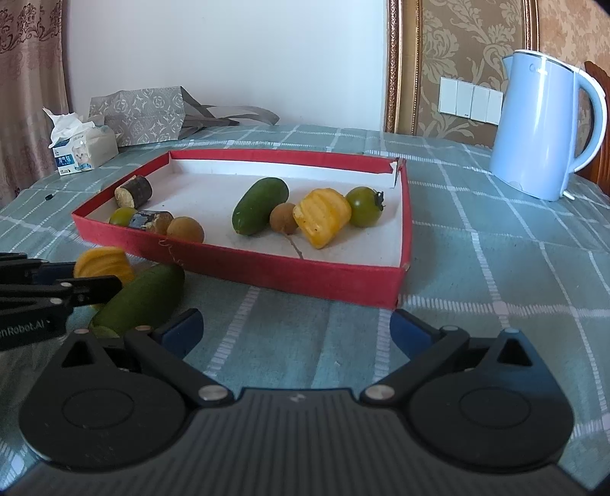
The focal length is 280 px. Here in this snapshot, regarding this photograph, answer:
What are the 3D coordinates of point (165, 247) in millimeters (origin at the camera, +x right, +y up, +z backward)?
(-96, -4, -194)

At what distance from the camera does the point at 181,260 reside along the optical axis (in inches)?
7.84

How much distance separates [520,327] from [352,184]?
230 mm

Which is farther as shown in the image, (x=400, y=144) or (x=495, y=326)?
(x=400, y=144)

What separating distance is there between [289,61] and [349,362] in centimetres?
76.3

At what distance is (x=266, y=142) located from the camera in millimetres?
478

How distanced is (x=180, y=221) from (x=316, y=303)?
0.12 meters

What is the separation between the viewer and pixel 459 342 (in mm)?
74

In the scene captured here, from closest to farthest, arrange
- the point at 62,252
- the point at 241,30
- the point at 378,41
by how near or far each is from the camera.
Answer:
the point at 62,252 → the point at 378,41 → the point at 241,30

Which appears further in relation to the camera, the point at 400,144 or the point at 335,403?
the point at 400,144

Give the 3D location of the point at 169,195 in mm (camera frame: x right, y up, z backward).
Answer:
(-153, 56, -318)

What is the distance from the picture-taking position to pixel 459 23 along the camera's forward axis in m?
0.43

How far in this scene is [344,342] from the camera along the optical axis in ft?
0.51

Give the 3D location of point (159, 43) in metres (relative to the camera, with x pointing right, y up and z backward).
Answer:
(-0.445, 0.644, -0.679)

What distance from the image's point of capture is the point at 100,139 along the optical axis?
0.45 meters

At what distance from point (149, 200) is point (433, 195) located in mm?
343

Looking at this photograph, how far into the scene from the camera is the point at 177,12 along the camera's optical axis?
2.009 ft

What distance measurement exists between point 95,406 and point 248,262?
0.448 feet

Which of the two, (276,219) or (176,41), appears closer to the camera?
(276,219)

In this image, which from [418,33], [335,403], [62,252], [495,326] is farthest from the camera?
[418,33]

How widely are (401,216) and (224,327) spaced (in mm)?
179

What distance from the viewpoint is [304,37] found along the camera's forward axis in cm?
61.8

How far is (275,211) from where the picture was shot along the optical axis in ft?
0.78
